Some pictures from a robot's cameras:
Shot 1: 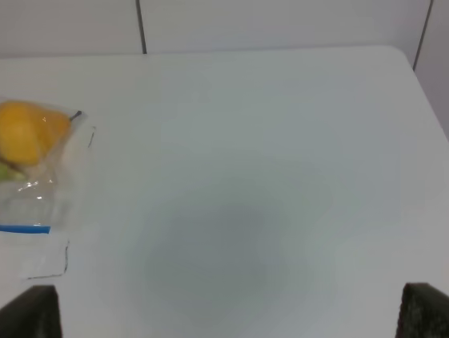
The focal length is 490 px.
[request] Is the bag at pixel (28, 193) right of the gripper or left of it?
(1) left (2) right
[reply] 1
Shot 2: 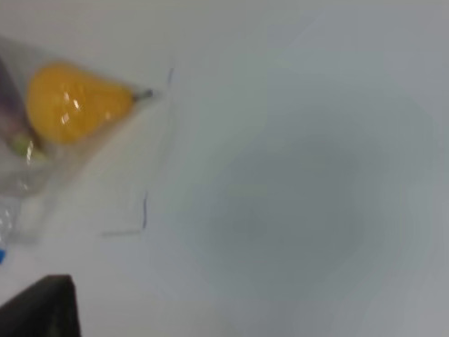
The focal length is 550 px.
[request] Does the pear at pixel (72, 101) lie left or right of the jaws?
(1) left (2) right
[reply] 1
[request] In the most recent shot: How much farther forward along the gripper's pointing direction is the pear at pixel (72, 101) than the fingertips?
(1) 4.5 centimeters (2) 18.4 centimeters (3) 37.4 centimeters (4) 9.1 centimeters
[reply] 3
